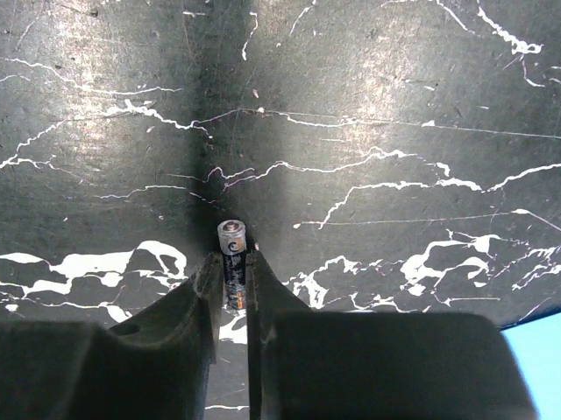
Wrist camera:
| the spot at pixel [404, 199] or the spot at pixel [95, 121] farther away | spot at pixel [404, 199] |
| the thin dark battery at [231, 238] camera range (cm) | 14.2 |
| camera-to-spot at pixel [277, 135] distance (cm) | 12.8 |
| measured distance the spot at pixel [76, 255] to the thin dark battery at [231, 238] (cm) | 5.9 |
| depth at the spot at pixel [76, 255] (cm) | 13.8 |
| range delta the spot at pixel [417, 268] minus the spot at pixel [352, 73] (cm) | 4.8 |
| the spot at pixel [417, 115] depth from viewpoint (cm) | 13.3 |
